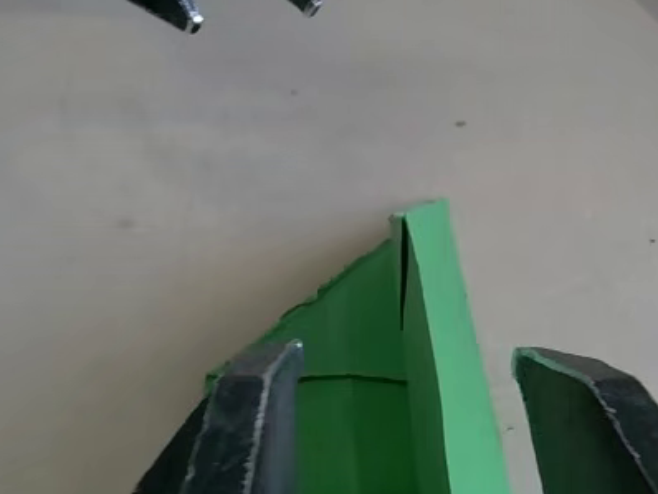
[INFO] more distant: the point at [376, 86] or the point at [146, 291]: the point at [376, 86]
[INFO] point-to-point distance the point at [331, 131]–the point at [392, 194]: 3.0 cm
[INFO] range to the point at [392, 194]: 19.0 cm
[INFO] camera-to-point at [331, 131] distance: 20.4 cm
